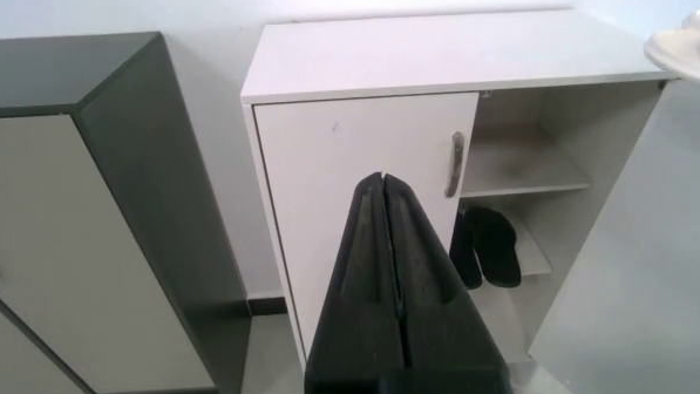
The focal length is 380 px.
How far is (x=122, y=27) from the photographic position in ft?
2.05

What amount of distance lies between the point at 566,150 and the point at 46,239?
32.50 inches

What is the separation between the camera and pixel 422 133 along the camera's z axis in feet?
1.48

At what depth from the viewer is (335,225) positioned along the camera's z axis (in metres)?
0.54

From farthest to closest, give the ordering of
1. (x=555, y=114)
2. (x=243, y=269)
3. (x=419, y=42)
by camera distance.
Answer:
(x=243, y=269), (x=555, y=114), (x=419, y=42)

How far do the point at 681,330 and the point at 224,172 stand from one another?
82.0 cm

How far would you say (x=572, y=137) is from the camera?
2.169ft

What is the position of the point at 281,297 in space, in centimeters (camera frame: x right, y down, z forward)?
(-18.6, 27.4, 104.5)

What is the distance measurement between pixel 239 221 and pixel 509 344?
0.67 metres

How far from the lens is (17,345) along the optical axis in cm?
66.3

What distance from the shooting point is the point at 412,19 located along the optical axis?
610 millimetres

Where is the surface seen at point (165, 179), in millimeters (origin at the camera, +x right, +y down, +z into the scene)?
(-294, -27, 614)

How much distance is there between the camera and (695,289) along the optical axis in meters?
0.52

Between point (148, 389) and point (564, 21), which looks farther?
point (148, 389)

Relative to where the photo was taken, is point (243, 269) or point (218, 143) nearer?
point (218, 143)

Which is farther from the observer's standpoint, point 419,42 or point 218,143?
point 218,143

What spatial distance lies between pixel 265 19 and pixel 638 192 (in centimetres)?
62.2

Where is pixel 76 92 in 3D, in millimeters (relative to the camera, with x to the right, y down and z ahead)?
(-311, -120, 438)

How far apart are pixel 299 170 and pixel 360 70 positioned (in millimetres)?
140

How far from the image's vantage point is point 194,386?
0.79 metres

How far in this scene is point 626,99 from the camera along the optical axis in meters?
0.54

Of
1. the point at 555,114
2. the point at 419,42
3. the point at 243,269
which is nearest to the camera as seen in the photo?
the point at 419,42

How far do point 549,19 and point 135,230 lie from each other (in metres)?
0.68
